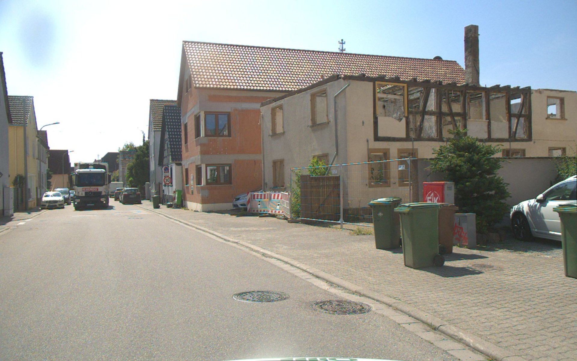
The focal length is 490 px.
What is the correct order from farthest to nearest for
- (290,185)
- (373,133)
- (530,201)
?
1. (290,185)
2. (373,133)
3. (530,201)

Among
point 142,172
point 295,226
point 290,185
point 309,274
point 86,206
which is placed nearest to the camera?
point 309,274

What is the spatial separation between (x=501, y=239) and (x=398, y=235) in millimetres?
2376

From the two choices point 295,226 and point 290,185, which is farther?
point 290,185

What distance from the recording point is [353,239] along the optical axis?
1261 cm

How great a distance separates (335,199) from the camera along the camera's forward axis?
18660 millimetres

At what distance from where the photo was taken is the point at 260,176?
29.9m

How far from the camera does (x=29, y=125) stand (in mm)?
42419

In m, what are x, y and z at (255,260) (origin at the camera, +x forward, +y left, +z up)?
(9.99, 0.77, -1.62)

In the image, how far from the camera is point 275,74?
104 ft

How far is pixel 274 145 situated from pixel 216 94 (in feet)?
22.2

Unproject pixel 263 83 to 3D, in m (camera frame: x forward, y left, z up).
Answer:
(30.38, 1.86, 5.63)

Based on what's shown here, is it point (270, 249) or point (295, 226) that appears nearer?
point (270, 249)

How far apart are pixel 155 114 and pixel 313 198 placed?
114 ft

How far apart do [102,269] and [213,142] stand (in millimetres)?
20539

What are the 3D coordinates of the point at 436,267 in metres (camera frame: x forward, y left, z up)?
(8.17, -2.42, -1.44)

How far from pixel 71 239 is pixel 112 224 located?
248 inches

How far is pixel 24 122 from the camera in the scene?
1529 inches

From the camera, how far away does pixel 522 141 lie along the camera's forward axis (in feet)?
75.4

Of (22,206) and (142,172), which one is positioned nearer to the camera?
(22,206)

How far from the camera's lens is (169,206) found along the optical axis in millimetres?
36343

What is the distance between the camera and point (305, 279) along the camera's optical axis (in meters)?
7.88

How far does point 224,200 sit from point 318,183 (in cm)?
1188
